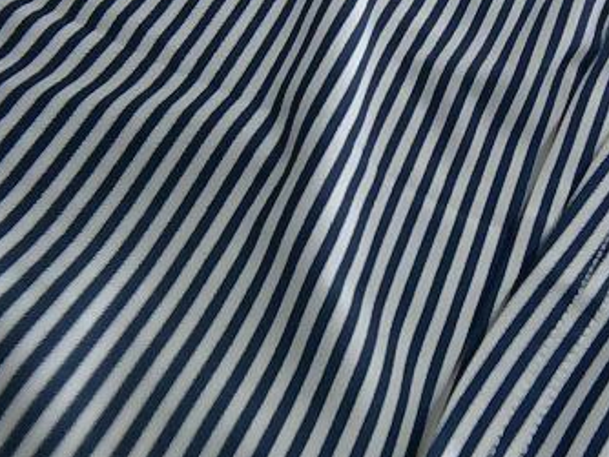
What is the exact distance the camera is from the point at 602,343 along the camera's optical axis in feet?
0.66

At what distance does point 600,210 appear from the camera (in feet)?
0.72

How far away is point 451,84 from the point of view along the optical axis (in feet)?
0.82

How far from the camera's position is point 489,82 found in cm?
25.0

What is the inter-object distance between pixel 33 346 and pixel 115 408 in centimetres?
2.4

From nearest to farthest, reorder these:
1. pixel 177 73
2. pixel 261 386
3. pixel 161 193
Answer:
pixel 261 386 → pixel 161 193 → pixel 177 73

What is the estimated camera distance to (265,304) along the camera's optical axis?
0.21 meters

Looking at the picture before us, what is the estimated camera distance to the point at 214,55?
253 millimetres

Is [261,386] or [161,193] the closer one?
[261,386]

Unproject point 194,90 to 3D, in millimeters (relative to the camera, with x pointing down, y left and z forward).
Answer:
(-40, 32, 246)

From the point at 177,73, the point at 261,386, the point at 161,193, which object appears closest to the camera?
the point at 261,386

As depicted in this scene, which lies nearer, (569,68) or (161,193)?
(161,193)

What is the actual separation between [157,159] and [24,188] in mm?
35

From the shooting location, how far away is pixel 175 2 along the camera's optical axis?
0.853ft

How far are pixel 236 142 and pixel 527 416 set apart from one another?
106 millimetres

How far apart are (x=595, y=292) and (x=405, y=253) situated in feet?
0.16

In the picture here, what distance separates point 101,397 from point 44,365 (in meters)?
0.01

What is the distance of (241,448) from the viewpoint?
194mm

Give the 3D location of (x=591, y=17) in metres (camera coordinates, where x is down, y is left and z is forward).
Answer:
(-0.068, -0.092, 0.263)

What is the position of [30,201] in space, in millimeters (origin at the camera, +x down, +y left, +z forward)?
(-7, 72, 226)

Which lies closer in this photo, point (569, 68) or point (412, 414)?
point (412, 414)

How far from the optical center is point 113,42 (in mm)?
254
